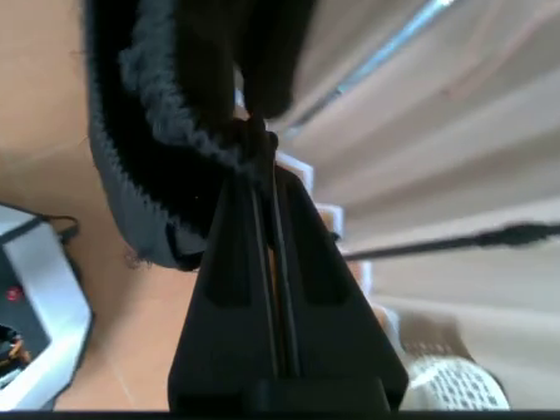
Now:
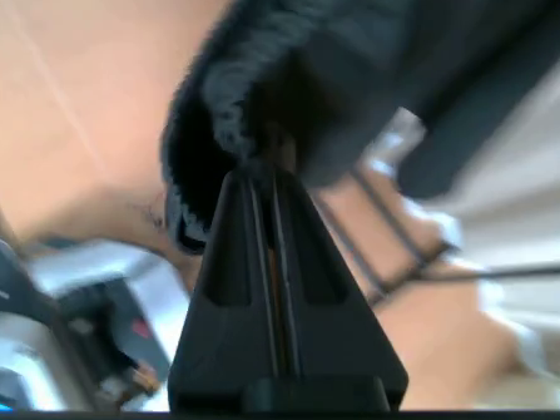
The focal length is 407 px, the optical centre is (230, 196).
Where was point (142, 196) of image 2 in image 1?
[34, 161]
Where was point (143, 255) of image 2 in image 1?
[25, 219]
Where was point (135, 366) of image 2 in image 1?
[8, 337]
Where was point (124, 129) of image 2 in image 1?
[21, 91]
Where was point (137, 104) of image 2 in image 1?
[38, 66]
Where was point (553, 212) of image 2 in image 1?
[415, 204]
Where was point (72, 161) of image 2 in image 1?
out of view
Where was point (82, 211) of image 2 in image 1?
out of view
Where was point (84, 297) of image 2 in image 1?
out of view
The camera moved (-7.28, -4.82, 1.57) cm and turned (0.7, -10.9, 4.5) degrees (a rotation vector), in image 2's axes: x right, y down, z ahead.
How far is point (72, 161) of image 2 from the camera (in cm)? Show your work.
Match in image 1: out of view, so can't triangulate
Estimated depth ~ 129.7 cm
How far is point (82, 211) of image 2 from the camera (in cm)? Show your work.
Match in image 1: out of view, so can't triangulate
Estimated depth ~ 125.9 cm
